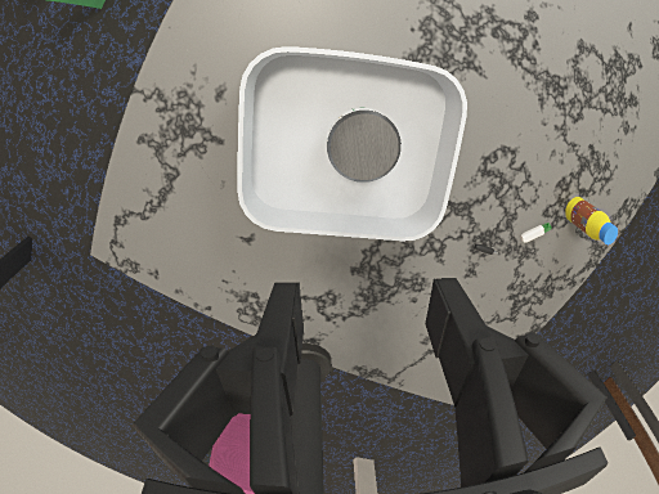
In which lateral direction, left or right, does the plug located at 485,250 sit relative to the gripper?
Should be right.
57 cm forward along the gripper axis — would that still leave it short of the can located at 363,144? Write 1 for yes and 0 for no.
0
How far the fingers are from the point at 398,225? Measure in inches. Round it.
It measures 13 in.
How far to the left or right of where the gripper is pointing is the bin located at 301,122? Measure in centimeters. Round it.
Just about 5 cm left.
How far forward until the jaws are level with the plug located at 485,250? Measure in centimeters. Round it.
The plug located at 485,250: 31 cm.
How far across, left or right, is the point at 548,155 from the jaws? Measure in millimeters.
About 303 mm right.
